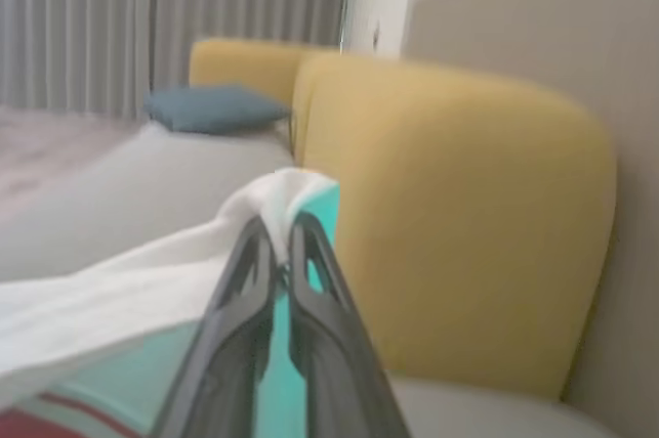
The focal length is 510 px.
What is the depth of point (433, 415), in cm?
47.8
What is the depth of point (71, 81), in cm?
378.5
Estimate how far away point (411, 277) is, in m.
0.591
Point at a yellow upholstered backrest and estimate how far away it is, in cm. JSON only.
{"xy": [467, 160], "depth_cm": 55.5}
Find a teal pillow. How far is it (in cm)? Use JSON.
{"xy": [217, 111], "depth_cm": 178.6}
